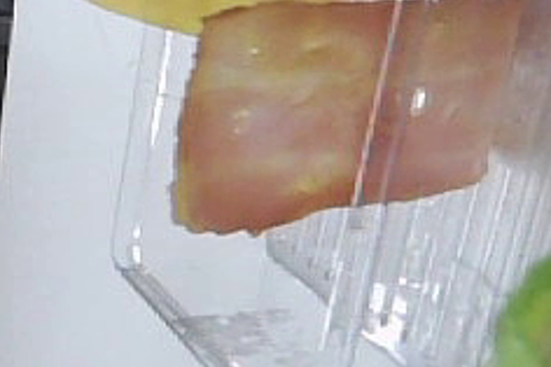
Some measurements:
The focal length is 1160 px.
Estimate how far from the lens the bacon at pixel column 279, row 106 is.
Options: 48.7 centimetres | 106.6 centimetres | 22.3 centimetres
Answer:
22.3 centimetres
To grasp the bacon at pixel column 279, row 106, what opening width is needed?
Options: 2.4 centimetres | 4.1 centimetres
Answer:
4.1 centimetres
